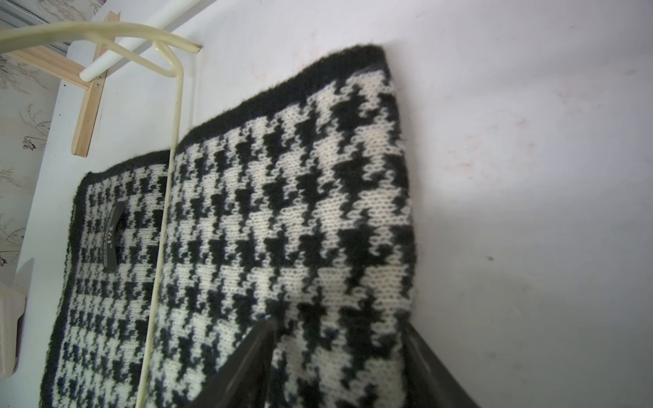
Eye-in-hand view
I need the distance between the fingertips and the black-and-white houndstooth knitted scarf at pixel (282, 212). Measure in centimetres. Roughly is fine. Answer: Around 5cm to the black-and-white houndstooth knitted scarf at pixel (282, 212).
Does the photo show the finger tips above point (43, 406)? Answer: Yes.
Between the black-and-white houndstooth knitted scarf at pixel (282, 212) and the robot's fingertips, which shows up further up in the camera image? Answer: The black-and-white houndstooth knitted scarf at pixel (282, 212) is further up in the camera image.
